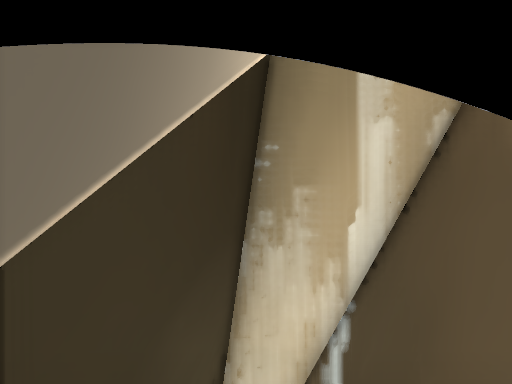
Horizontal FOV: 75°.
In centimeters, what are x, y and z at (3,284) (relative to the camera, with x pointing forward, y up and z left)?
(9.4, -2.6, 7.1)

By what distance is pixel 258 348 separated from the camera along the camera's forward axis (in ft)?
1.771

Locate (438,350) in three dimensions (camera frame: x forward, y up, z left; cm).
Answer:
(13.9, -6.6, -7.7)

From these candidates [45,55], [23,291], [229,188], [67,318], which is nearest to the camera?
[45,55]

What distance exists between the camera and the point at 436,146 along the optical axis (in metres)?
0.249

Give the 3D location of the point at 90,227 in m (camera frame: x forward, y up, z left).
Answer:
(0.121, -0.013, 0.060)

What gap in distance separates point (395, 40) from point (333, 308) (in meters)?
0.422

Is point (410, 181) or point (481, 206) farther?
point (410, 181)

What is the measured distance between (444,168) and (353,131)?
0.246 ft

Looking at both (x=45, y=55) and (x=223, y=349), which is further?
(x=223, y=349)

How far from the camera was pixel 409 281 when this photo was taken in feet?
0.677

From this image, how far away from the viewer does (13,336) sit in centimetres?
10.3

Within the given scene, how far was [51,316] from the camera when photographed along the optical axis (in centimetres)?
11.7

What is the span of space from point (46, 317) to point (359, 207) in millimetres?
256

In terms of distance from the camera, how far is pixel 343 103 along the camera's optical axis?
25.6 cm

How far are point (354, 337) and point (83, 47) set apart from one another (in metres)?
0.326

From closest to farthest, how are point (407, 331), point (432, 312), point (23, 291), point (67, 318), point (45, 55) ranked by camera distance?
point (45, 55) → point (23, 291) → point (67, 318) → point (432, 312) → point (407, 331)

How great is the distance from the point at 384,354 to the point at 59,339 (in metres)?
0.179

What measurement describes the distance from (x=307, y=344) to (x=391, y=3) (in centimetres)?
50.6

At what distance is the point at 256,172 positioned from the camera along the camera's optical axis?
0.327m

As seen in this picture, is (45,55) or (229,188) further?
(229,188)

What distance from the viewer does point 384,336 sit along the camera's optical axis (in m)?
0.218

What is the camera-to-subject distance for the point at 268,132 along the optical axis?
0.970 ft
